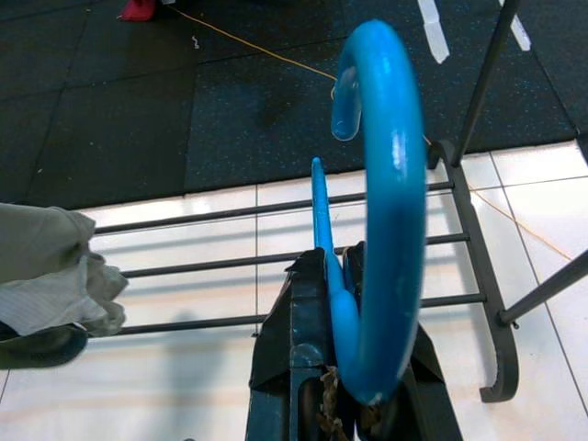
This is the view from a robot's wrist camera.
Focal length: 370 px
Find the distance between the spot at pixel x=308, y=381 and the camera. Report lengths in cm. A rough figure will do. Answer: 6 cm
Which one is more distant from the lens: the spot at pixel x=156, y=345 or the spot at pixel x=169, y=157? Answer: The spot at pixel x=169, y=157
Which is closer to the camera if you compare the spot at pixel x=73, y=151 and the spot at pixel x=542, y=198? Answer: The spot at pixel x=542, y=198
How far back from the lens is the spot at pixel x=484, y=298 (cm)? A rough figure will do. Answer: 58 cm
